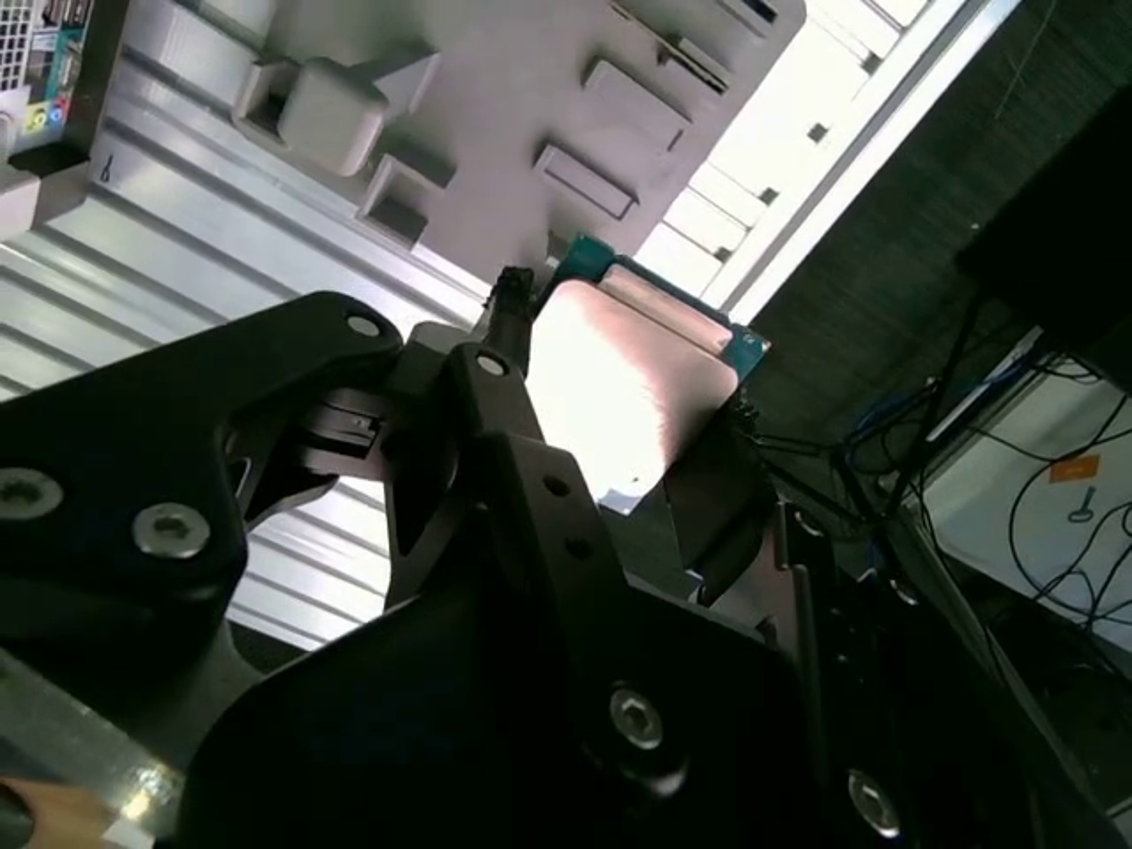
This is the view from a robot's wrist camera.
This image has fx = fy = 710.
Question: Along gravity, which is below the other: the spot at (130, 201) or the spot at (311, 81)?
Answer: The spot at (130, 201).

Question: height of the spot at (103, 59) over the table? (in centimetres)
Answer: About 1.8 cm.

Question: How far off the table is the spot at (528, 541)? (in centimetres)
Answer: About 33.1 cm.

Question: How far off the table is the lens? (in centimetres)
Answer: About 38.8 cm.

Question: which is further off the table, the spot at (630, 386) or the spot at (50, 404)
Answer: The spot at (50, 404).

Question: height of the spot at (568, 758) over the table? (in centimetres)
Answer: About 35.4 cm.

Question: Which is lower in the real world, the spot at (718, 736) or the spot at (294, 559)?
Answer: The spot at (294, 559).

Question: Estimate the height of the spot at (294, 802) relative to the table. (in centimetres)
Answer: About 36.0 cm.

